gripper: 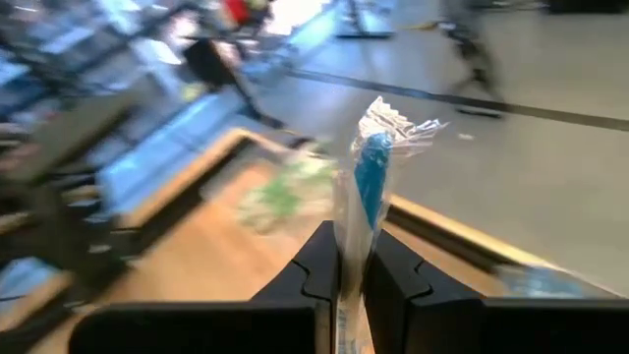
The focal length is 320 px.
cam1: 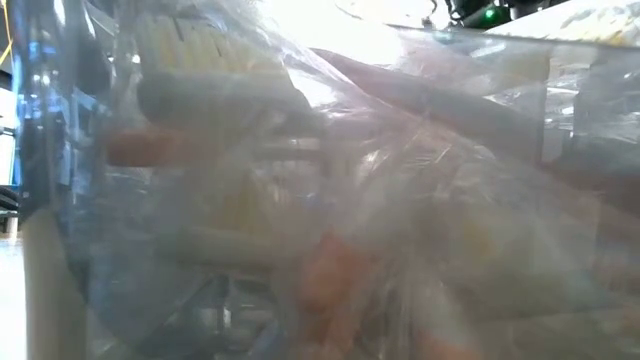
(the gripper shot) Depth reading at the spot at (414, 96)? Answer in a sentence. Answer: The range from the camera to the spot at (414, 96) is 2.16 m.
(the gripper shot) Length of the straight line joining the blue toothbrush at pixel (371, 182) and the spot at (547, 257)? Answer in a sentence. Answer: Measured in 3D, the distance from the blue toothbrush at pixel (371, 182) to the spot at (547, 257) is 1.35 m.
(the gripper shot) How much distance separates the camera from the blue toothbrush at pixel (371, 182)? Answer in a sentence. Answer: The camera sees the blue toothbrush at pixel (371, 182) at a depth of 0.08 m.
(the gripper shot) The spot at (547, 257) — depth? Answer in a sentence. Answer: The spot at (547, 257) has a depth from the camera of 1.13 m.
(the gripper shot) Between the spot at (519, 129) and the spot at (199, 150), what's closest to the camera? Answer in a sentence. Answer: Comparing the spot at (519, 129) with the spot at (199, 150), the nearer to the camera is the spot at (519, 129).
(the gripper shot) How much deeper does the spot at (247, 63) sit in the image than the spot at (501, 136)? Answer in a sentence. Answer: Seen from the camera, the spot at (247, 63) lies further off than the spot at (501, 136) by about 2.02 m.
